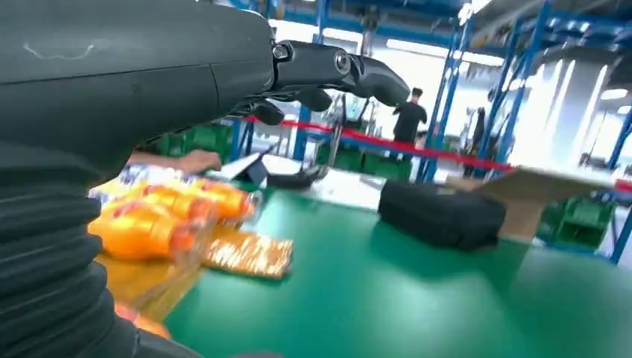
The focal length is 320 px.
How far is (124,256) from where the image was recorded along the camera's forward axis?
1.338 feet

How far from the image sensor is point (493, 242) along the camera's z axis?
72.8 cm

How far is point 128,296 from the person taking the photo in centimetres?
35.0
